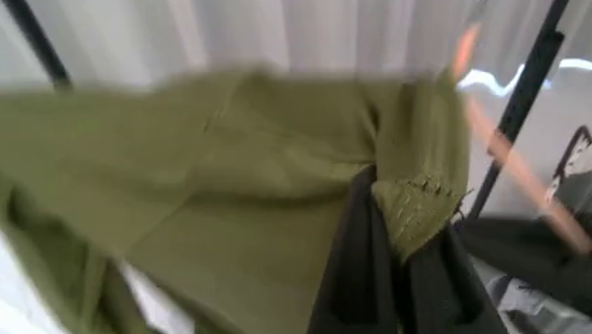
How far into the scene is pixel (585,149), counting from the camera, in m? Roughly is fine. 0.94 metres
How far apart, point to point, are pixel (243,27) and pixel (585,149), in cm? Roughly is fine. 95 centimetres
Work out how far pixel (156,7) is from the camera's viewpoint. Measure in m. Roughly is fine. 1.26 metres
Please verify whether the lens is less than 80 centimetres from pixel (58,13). no
